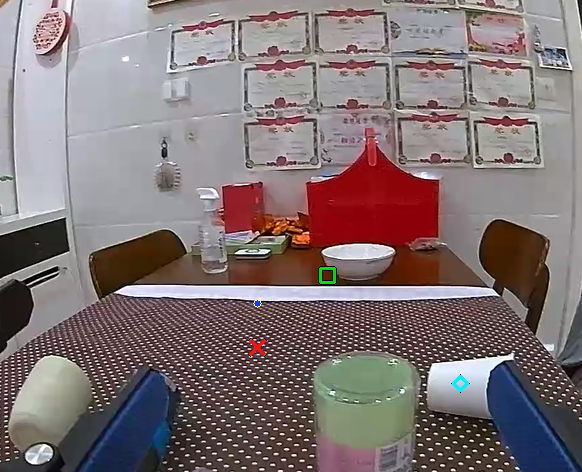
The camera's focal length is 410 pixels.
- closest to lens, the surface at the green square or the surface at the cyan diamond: the surface at the cyan diamond
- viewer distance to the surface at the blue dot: 0.777 m
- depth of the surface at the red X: 0.588 m
